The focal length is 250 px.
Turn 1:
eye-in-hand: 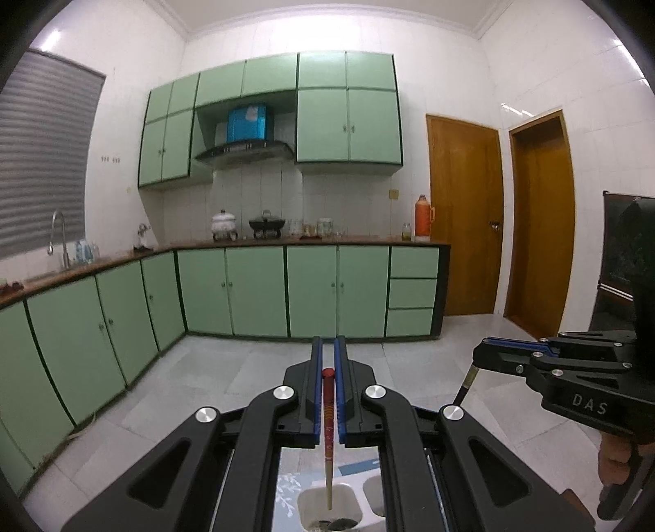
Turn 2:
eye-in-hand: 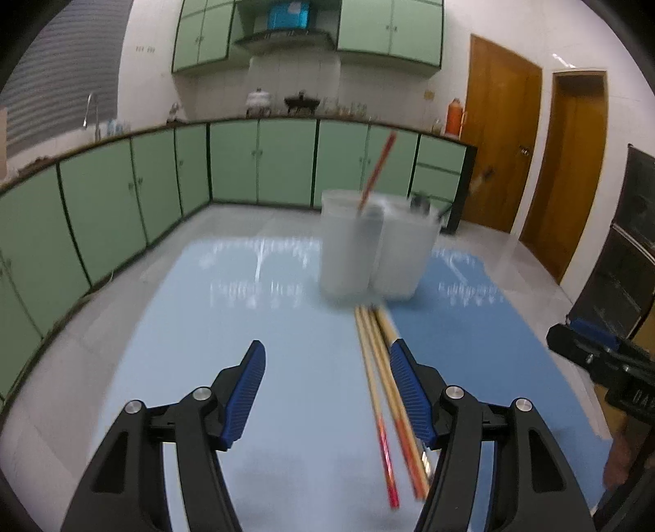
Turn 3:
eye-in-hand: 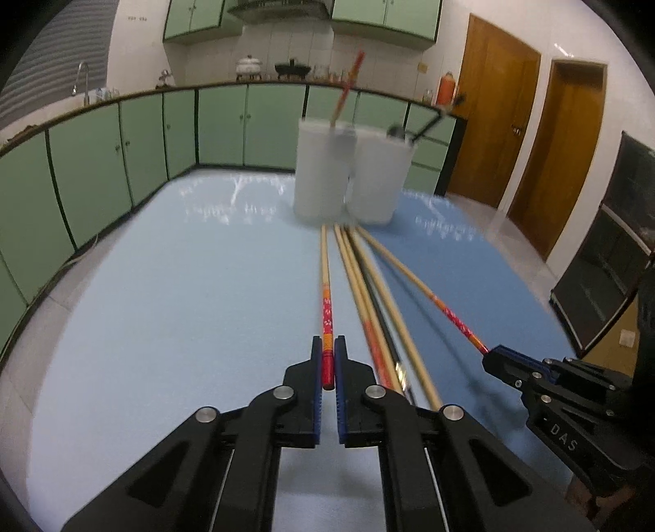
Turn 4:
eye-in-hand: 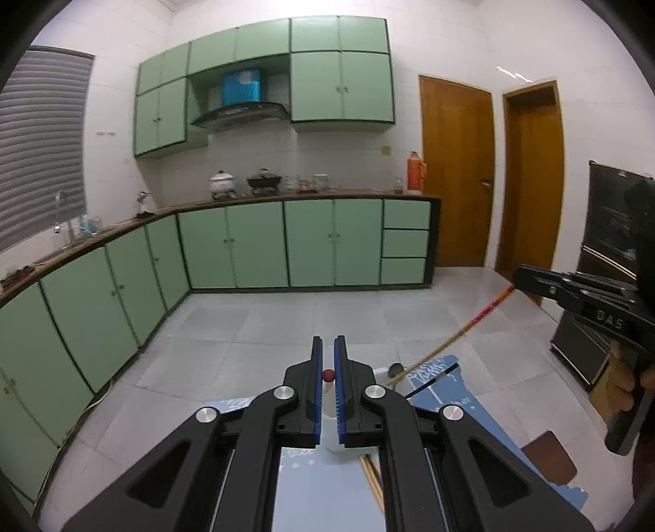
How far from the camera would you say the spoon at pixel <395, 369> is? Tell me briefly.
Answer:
Roughly 0.39 m from the viewpoint.
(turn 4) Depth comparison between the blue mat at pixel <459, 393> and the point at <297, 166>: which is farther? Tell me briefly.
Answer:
The point at <297, 166>, by depth.
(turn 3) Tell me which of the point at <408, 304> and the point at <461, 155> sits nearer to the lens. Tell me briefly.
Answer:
The point at <408, 304>, it seems.
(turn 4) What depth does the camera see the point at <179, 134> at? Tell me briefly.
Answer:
About 1.61 m.
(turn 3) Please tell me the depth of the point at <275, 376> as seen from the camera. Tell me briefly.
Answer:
Looks like 0.16 m.
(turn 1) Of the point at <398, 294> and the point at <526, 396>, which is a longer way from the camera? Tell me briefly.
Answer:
The point at <398, 294> is further.
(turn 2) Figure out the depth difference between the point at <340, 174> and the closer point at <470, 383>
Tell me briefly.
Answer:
Estimated 1.55 m.
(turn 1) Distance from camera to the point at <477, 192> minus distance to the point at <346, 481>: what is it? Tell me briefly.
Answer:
Just about 1.87 m.
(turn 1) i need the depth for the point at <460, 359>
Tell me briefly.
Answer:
Somewhere near 1.57 m.
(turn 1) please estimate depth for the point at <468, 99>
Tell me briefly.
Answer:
1.86 m or so.
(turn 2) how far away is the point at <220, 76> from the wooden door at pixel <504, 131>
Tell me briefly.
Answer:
It's about 2.93 m.
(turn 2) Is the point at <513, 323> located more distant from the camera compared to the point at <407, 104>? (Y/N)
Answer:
N
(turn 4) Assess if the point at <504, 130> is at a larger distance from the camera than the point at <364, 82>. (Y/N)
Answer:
Y
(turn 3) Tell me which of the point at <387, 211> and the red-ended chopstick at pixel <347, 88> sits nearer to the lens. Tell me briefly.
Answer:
Should be the red-ended chopstick at pixel <347, 88>.
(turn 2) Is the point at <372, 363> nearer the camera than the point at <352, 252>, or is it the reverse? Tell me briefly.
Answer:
It's the point at <372, 363>.
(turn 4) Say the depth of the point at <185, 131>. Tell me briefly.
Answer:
1.61 m or so.
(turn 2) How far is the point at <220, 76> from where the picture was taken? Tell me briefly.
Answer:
About 1.78 m from the camera.
